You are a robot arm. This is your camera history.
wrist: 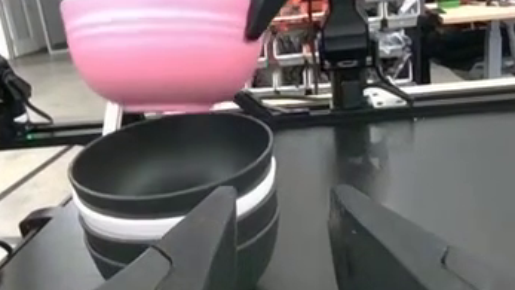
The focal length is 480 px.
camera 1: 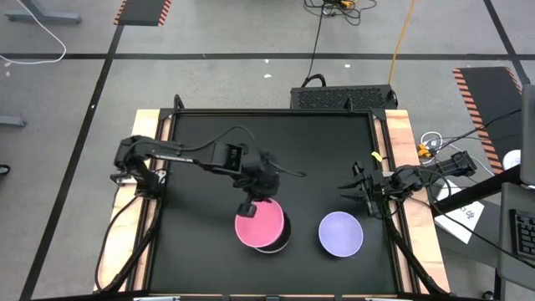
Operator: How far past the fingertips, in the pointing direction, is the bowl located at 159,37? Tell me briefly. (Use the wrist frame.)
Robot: 7.7 inches or so.
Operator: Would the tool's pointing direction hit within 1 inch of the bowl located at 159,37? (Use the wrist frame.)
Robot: No
